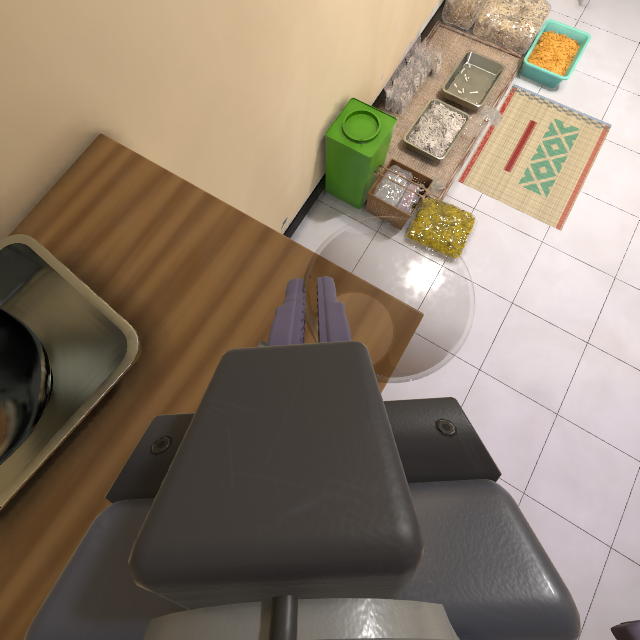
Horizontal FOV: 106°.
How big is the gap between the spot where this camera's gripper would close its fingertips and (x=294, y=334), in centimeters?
6.5

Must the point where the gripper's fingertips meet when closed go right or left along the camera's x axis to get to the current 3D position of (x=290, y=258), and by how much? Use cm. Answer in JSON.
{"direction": "left", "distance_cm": 3.9}

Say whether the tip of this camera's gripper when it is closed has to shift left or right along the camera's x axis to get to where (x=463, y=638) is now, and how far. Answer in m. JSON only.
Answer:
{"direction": "right", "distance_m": 0.025}

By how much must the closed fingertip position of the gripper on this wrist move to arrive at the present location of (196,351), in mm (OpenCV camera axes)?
(-170, 67, 175)

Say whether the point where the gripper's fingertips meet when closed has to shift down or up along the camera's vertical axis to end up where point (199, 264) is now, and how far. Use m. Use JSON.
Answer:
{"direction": "up", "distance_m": 0.063}

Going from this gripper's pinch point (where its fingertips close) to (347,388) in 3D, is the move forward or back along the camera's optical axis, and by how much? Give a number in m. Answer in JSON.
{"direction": "back", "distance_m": 0.127}

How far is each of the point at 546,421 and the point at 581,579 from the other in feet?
2.095

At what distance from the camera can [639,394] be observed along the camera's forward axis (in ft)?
3.794

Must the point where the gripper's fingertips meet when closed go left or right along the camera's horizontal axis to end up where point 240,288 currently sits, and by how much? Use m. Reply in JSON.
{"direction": "left", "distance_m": 0.112}

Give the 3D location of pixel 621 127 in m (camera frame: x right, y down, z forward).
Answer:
(1.792, -1.144, 1.428)

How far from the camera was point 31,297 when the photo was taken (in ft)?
1.182

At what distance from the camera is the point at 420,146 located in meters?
1.390

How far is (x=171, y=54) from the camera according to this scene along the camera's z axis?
44.8cm

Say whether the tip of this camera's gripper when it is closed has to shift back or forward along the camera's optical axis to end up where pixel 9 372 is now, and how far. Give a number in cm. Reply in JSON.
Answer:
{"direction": "forward", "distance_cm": 7.5}

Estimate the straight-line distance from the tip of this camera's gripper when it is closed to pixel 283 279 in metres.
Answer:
0.202

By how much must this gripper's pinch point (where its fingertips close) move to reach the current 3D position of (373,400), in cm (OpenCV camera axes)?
(1.5, 3.5, -12.9)

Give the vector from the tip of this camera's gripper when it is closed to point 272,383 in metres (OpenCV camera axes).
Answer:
(-0.002, 0.033, -0.125)

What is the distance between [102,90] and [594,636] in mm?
2324

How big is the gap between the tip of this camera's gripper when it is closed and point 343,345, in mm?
121

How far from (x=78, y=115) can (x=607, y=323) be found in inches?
81.01
